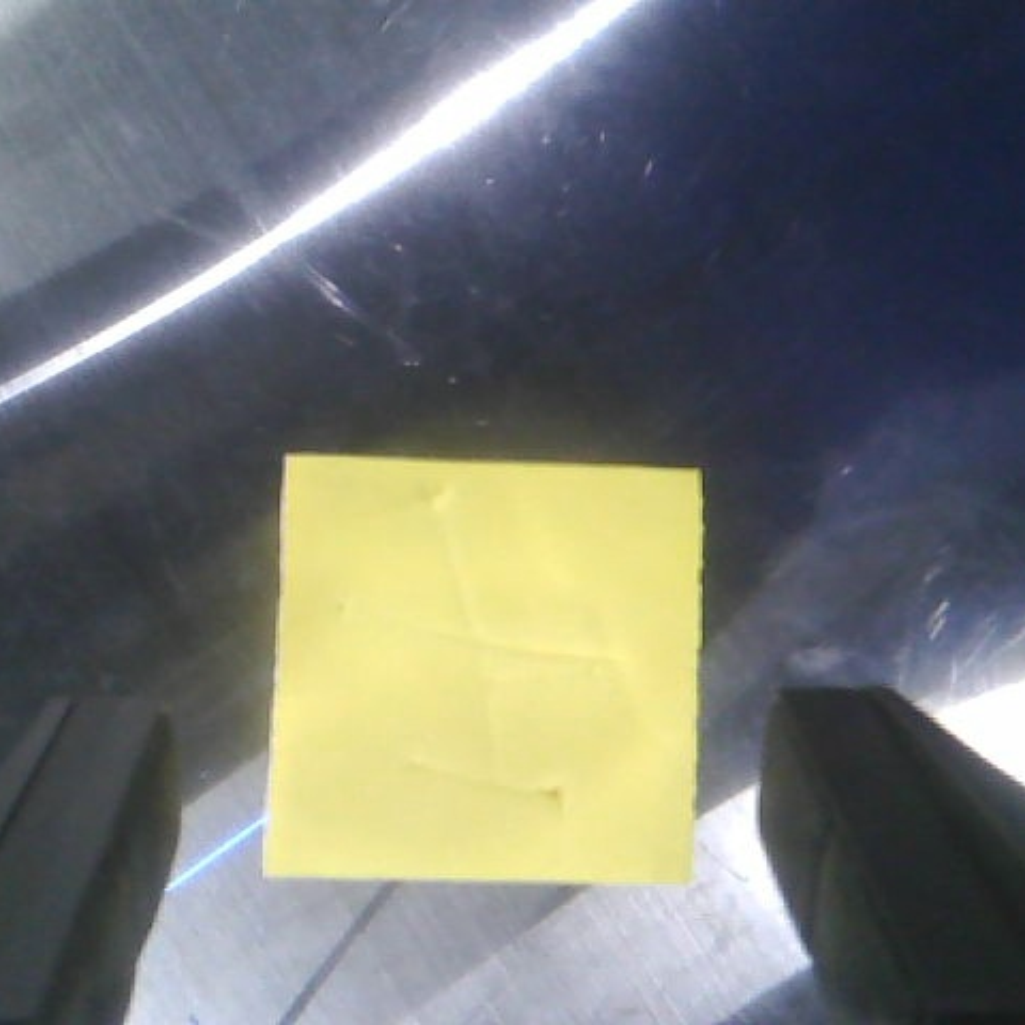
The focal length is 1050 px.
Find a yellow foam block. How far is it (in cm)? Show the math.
Pixel: (487, 699)
Opposite edges: (278, 664), (696, 679)
Apparent span = √((696 − 278)² + (679 − 664)²) = 418 px
Actual span ≈ 6.3 cm
Depth = focal length × actual span ÷ apparent span = 1050 × 6.3 ÷ 418 = 15.8 cm
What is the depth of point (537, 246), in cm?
22.2
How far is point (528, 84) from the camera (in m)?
0.223
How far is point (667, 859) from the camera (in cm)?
15.8
